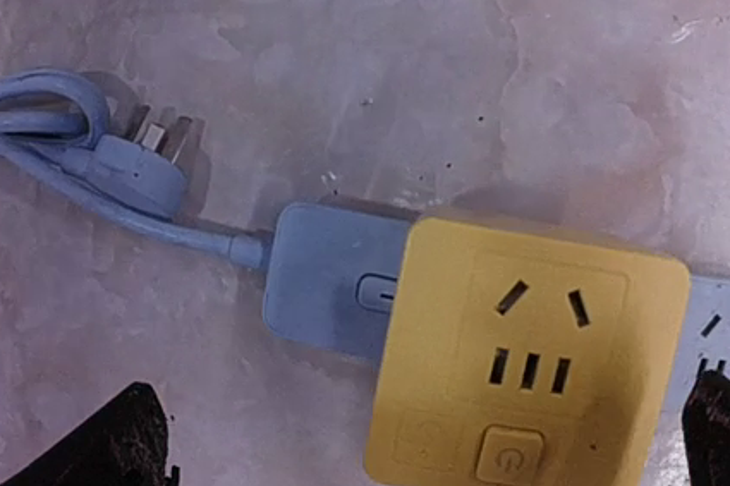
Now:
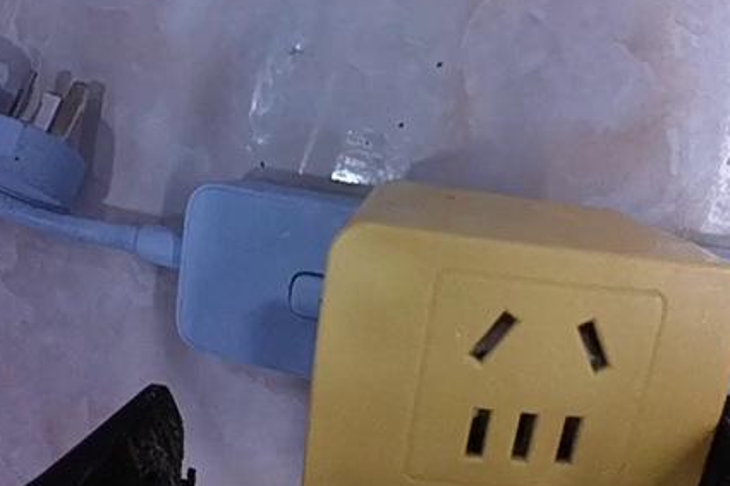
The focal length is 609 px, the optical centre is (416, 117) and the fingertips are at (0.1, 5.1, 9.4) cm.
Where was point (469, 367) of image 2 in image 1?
[494, 318]
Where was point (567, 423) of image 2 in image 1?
[560, 363]
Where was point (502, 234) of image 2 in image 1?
[520, 232]
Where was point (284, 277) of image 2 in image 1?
[353, 277]
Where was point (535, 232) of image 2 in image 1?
[543, 234]
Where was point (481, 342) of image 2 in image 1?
[503, 302]
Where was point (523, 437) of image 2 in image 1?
[529, 371]
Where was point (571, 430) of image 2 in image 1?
[563, 368]
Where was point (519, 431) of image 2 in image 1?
[527, 367]
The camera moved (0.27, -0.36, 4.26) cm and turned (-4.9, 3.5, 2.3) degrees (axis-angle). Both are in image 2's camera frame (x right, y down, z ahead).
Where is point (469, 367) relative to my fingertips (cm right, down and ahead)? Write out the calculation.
Same point in image 1: (494, 318)
Lens distortion: large, but it has little effect on this depth
Without the rotation = (494, 318) rotated by (4.9, -3.5, -2.3) degrees = (462, 258)
Shift in y = 258 - 367 = -109 px
Pixels from centre = 258 - 117 = 141 px
Depth = (focal length * move down - pixels from centre * move ahead) / shift = (609 * (-0.36) - 141 * 4.26) / (-109) = (-219.24 - 600.66) / (-109) = -819.9 / (-109) = 7.5 cm
Right of the camera: about 0.7 cm
Down from the camera: about 3.3 cm
From the fingertips = (right, down, depth) - fingertips = (0.7, 3.3, 7.5) - (0.1, 5.1, 9.4) = (0.6, -1.8, -1.9) cm
If I closed now, would that point be between the fingertips? no
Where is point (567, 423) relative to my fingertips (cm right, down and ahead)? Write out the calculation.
Same point in image 1: (560, 363)
Lens distortion: large, but it has little effect on this depth
Without the rotation = (560, 363) rotated by (4.9, -3.5, -2.3) degrees = (526, 297)
Shift in y = 297 - 423 = -126 px
Pixels from centre = 297 - 117 = 180 px
Depth = (focal length * move down - pixels from centre * move ahead) / shift = (609 * (-0.36) - 180 * 4.26) / (-126) = (-219.24 - 766.8) / (-126) = -986.04 / (-126) = 7.8 cm
Right of the camera: about 2.2 cm
Down from the camera: about 4.4 cm
From the fingertips = (right, down, depth) - fingertips = (2.2, 4.4, 7.8) - (0.1, 5.1, 9.4) = (2.1, -0.7, -1.6) cm
If I closed now, would that point be between the fingertips? maybe
